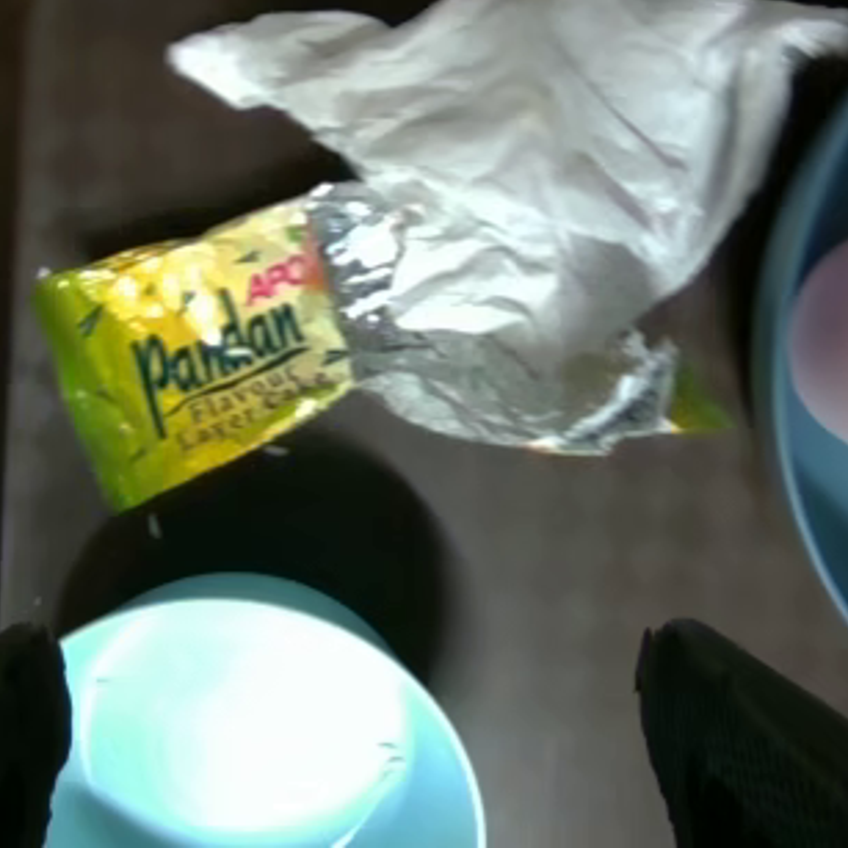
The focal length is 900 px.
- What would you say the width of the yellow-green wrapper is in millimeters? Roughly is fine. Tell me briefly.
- It's about 66 mm across.
